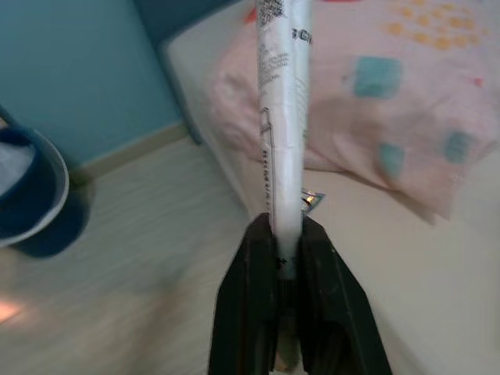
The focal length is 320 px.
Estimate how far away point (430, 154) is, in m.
0.309
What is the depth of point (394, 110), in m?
0.312
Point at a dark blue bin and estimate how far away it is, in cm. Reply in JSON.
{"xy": [25, 203], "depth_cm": 79.3}
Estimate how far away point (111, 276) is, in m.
0.879
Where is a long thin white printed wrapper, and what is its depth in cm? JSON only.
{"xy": [282, 126], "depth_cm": 8.6}
